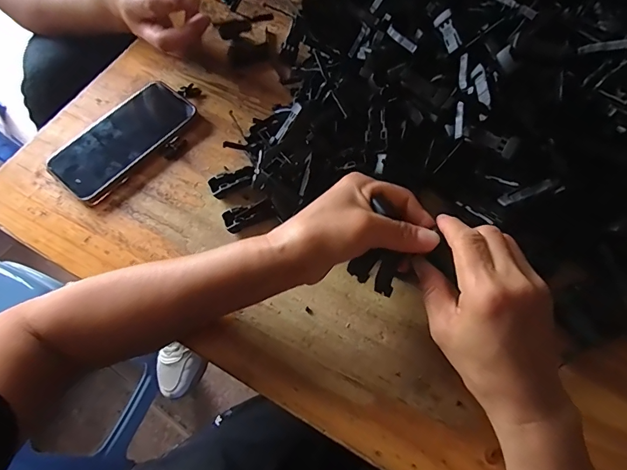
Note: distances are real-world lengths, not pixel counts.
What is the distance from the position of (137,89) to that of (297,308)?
312 millimetres

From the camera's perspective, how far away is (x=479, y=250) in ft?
0.808

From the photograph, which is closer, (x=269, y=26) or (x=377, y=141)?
(x=377, y=141)

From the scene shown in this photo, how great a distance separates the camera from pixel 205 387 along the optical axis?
101.1 centimetres

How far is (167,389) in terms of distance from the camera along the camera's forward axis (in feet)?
2.320

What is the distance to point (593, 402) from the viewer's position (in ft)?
1.016

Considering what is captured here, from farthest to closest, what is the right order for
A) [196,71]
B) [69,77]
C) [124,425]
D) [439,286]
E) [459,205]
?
1. [124,425]
2. [69,77]
3. [196,71]
4. [459,205]
5. [439,286]

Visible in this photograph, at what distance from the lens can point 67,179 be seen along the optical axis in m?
0.388

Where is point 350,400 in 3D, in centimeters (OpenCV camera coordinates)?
(2.9, 12.9, 31.4)

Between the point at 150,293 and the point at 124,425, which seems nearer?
the point at 150,293

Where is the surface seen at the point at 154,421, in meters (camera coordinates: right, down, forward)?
(-0.382, 0.450, 0.974)

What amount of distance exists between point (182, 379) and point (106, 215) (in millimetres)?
429

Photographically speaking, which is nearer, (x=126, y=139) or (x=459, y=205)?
(x=459, y=205)

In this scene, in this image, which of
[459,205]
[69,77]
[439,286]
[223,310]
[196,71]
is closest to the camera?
[439,286]

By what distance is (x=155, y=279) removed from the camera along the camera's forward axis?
0.949 feet

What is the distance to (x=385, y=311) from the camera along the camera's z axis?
0.343 m

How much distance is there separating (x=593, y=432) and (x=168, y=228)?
385 millimetres

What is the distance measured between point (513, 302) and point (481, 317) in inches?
0.77

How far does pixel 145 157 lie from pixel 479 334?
34.2 centimetres

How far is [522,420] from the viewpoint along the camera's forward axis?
0.230m

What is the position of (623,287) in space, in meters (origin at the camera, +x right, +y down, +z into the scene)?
(0.255, 0.043, 0.328)

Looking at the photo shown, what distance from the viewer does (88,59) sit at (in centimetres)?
50.4

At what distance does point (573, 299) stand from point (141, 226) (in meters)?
0.386
